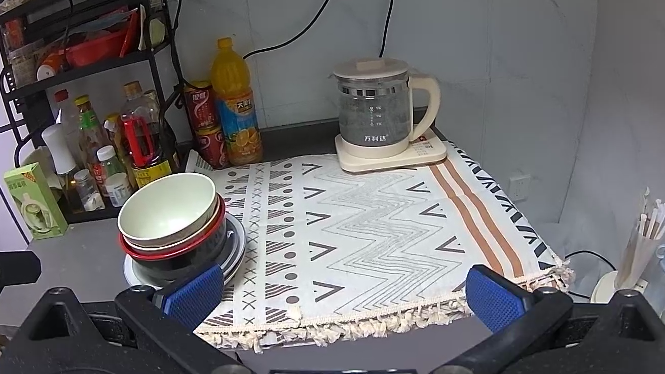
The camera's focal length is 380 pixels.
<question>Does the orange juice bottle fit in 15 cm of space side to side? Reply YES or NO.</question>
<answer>YES</answer>
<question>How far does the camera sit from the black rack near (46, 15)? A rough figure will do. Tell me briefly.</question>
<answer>Maybe 58 cm.</answer>
